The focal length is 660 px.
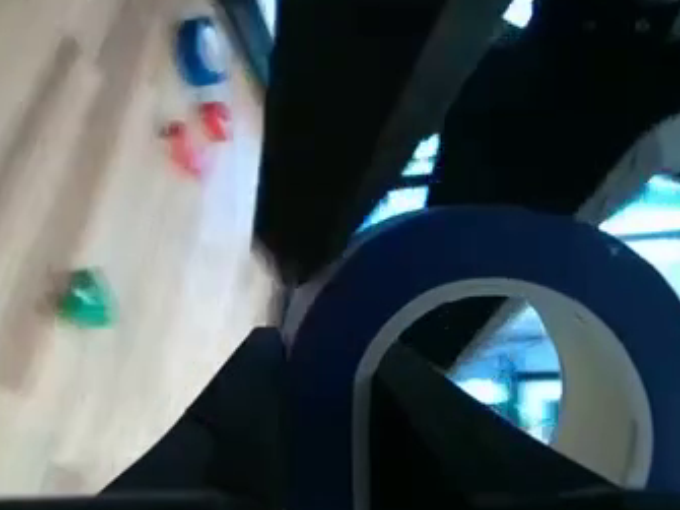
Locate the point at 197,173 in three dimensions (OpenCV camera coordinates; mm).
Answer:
(-131, -75, 595)

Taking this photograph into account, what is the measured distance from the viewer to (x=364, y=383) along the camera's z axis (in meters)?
0.09

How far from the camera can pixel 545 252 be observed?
91 mm

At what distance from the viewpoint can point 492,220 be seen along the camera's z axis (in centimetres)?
9.1

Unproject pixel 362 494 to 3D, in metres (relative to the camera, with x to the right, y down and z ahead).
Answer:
(0.003, 0.032, 0.089)

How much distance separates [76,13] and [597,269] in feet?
1.44

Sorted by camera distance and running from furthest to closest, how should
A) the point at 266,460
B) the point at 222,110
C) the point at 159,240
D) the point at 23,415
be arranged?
the point at 222,110 → the point at 159,240 → the point at 23,415 → the point at 266,460

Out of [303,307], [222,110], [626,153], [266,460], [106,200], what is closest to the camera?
[266,460]

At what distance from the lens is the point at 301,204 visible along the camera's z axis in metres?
0.08

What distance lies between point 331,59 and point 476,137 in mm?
60

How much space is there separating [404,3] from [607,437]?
2.65 inches

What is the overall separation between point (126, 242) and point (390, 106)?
0.43 metres

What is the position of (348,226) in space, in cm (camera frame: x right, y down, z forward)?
(0.1, -0.4, 8.5)

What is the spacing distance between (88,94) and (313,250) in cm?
41.5

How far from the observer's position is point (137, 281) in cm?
48.8

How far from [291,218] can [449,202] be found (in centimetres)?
5.5

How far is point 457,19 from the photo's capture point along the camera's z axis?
0.08 m

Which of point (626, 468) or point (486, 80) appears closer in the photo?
point (626, 468)

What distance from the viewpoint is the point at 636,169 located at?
13.0 cm

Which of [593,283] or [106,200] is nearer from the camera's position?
[593,283]

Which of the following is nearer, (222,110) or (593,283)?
(593,283)

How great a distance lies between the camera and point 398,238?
0.293 feet

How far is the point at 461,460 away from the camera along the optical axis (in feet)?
0.21
